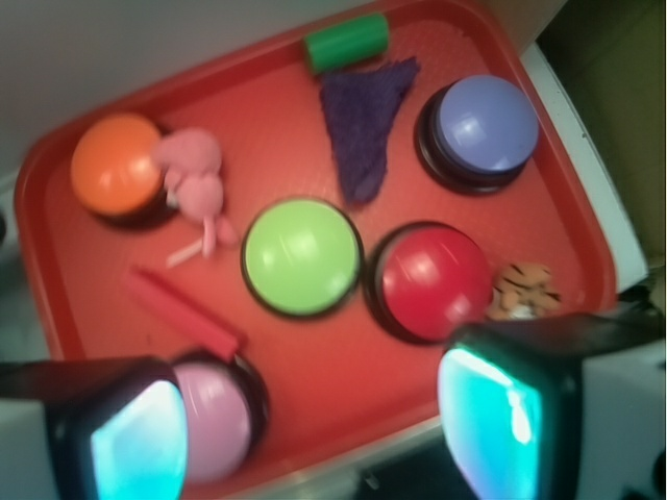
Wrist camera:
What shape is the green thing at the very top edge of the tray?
It is shaped like a cylinder.

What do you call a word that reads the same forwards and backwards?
A palindrome

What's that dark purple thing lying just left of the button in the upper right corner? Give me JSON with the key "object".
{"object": "a piece of purple cloth"}

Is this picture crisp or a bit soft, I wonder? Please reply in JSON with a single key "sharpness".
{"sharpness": "a bit soft"}

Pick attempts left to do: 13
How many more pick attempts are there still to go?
There are 13 pick attempts left to do.

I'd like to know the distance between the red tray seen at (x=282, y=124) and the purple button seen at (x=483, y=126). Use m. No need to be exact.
approximately 0.15 m

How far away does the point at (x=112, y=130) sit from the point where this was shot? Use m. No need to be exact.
approximately 0.24 m

